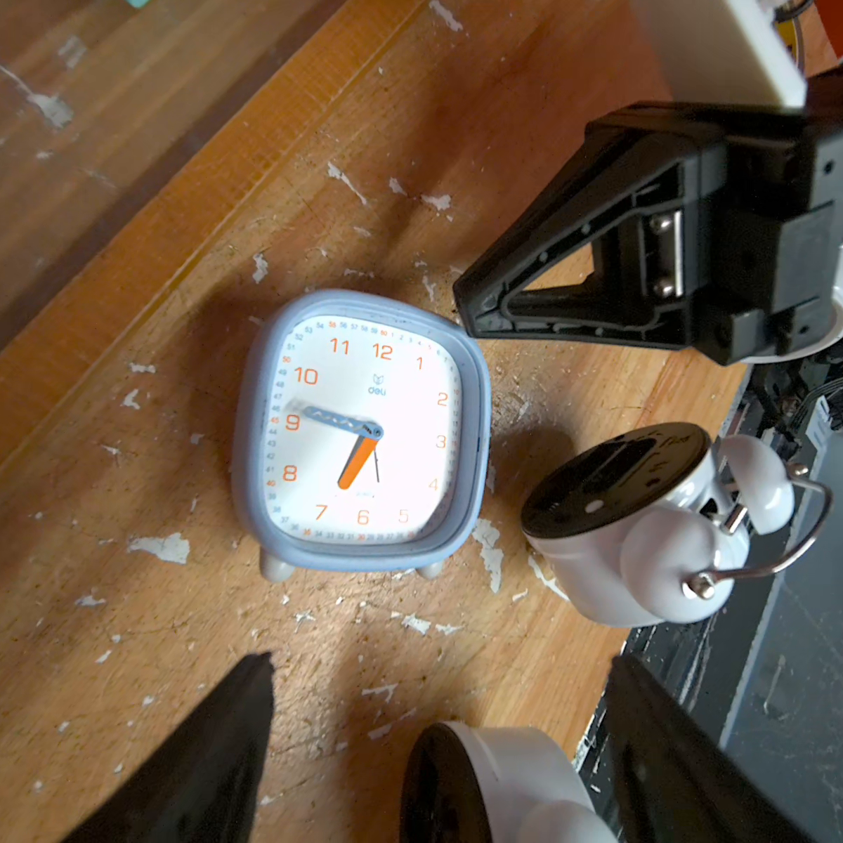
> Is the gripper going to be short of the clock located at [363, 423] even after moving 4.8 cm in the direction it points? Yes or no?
yes
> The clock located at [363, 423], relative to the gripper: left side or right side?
left
